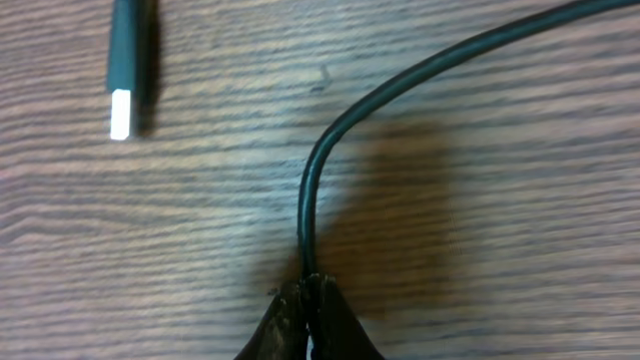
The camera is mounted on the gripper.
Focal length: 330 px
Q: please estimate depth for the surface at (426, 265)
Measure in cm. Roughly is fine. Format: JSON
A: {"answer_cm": 9}
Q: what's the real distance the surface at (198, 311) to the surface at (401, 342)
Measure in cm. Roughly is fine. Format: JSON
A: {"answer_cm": 6}
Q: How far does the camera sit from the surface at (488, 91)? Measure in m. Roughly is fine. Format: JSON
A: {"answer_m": 0.09}
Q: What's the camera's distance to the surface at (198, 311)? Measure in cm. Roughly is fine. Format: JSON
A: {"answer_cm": 10}
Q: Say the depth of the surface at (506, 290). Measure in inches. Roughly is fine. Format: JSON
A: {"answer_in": 4}
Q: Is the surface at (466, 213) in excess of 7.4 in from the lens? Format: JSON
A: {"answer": false}
